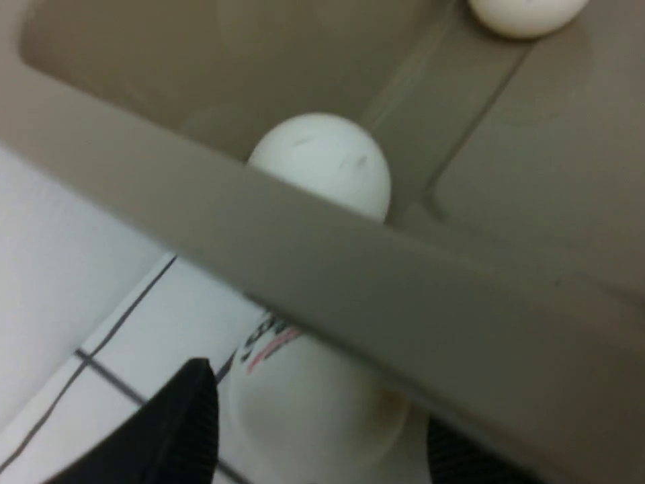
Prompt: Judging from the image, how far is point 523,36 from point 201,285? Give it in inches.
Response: 5.2 in.

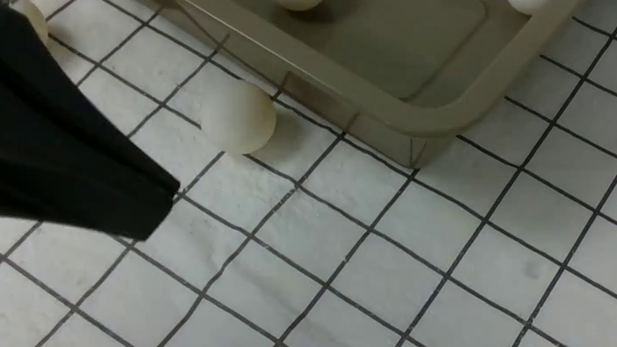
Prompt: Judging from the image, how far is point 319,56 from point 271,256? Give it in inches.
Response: 4.3 in.

